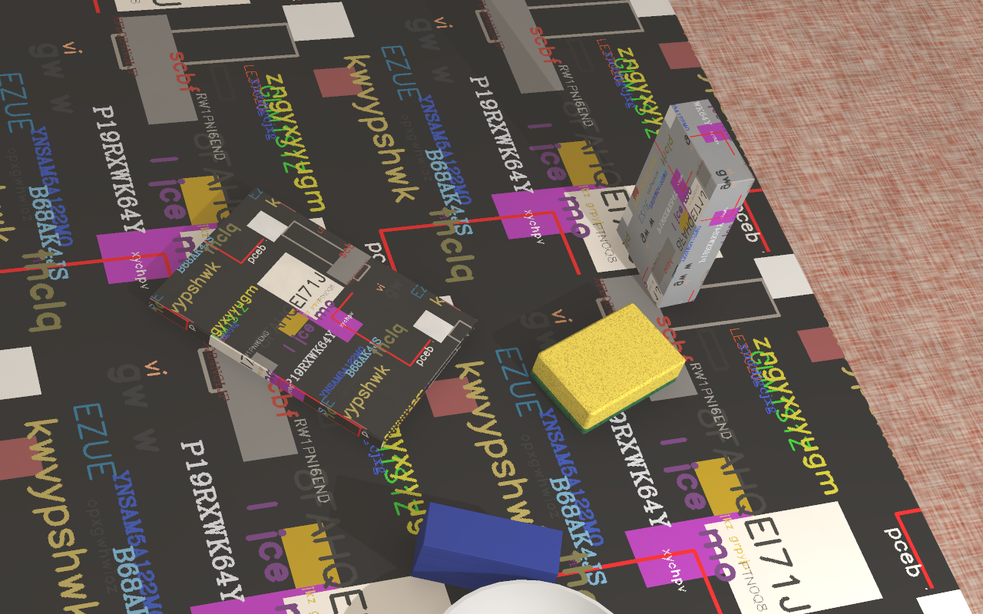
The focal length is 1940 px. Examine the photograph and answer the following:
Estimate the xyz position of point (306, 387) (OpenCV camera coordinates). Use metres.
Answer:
(-0.148, 0.065, 1.551)

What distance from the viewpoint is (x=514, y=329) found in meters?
1.65

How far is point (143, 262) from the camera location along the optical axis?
1606 mm

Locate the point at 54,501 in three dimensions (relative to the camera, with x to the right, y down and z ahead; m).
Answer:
(-0.326, 0.146, 1.453)

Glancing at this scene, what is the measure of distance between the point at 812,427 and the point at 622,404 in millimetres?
176

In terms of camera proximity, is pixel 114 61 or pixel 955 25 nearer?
pixel 114 61

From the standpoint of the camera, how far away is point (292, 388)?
61.10 inches

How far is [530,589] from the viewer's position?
1.45 m

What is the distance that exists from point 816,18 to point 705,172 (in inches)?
57.60

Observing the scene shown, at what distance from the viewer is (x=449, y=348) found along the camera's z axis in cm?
160.6

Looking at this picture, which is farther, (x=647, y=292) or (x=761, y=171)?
(x=761, y=171)

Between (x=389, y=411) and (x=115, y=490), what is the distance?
0.23 metres

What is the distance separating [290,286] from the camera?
1.61 meters

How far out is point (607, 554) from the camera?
1533 millimetres

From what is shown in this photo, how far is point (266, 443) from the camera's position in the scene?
5.003 feet

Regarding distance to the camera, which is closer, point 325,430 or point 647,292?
point 325,430

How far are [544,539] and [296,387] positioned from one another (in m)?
0.24
